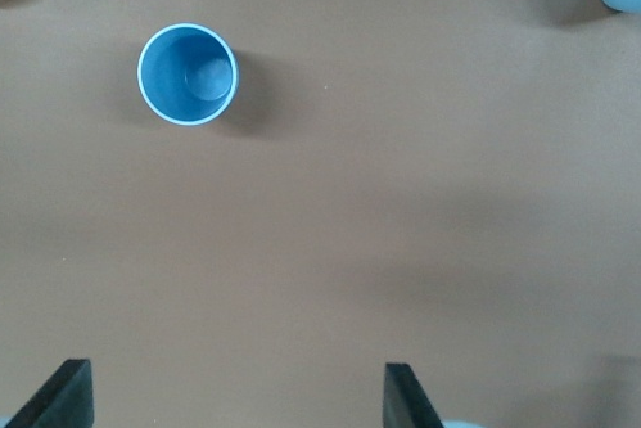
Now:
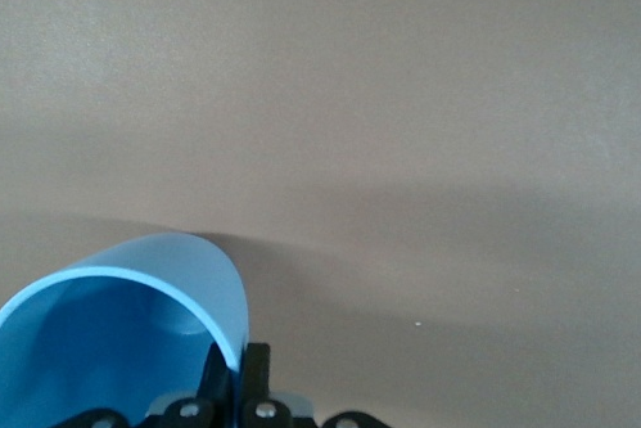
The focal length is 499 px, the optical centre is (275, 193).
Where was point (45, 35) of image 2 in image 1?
out of view
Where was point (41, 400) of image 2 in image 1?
[157, 91]
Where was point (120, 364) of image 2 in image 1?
[182, 99]
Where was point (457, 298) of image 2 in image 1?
[344, 73]
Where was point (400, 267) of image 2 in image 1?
[315, 58]
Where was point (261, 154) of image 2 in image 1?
[245, 2]
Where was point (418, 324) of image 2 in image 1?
[325, 87]
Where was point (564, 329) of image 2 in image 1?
[396, 87]
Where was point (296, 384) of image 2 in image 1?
[266, 122]
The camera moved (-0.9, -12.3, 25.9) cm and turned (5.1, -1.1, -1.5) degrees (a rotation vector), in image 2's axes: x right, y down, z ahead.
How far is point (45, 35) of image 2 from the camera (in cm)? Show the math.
Same point in image 1: out of view, so can't triangulate
Depth ≈ 23.3 cm
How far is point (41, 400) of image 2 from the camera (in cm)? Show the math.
Same point in image 1: (157, 91)
Lens distortion: small
Without the rotation = (157, 91) rotated by (-5.1, 1.1, 1.5) degrees = (171, 134)
Shift in y = 134 − 400 = -266 px
Pixels from centre = 134 − 193 = -59 px
Depth = (focal length × move down − pixels from centre × move ahead) ÷ shift = (499 × (-12.3) − (-59) × 25.9) ÷ (-266) = (-6137.7 − (-1528.1)) ÷ (-266) = -4609.6 ÷ (-266) = 17.3 cm
